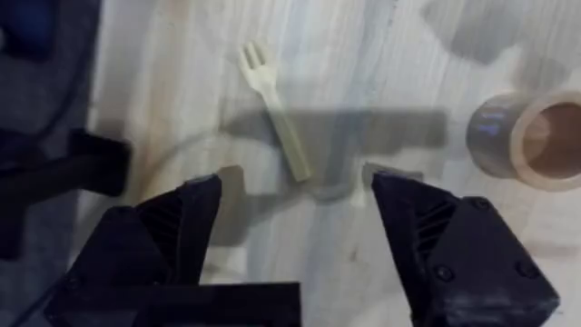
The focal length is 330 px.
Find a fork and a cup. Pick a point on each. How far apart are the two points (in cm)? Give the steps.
Fork: at (275, 108), depth ~ 25.7 cm
Cup: at (532, 136), depth ~ 23.1 cm
Offset in the image plane ~ 18.2 cm
Depth offset = 25.7 - 23.1 = 2.6 cm
Distance = sqrt(offset in the image plane**2 + depth offset**2) = sqrt(18.2**2 + 2.6**2) = 18.4 cm
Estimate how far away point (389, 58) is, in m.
0.244
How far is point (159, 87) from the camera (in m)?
0.263
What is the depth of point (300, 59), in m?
0.250
